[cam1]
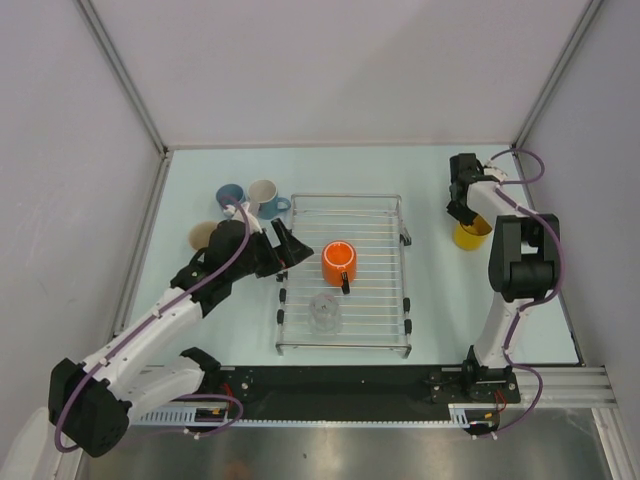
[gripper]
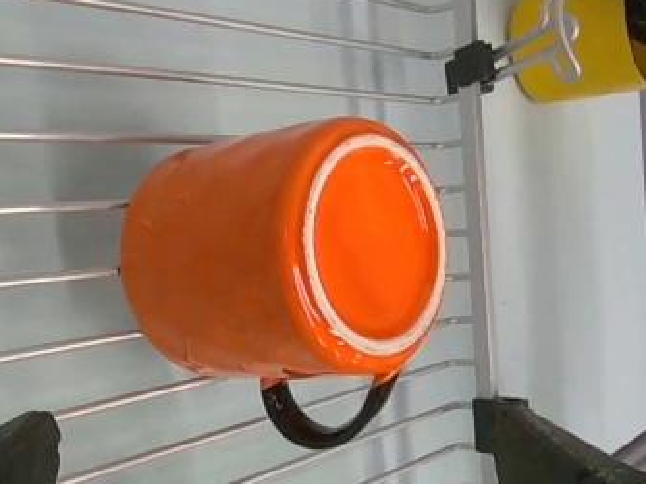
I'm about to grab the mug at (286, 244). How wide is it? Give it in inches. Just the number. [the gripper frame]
4.4

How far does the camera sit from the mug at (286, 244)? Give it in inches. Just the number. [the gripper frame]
8.5

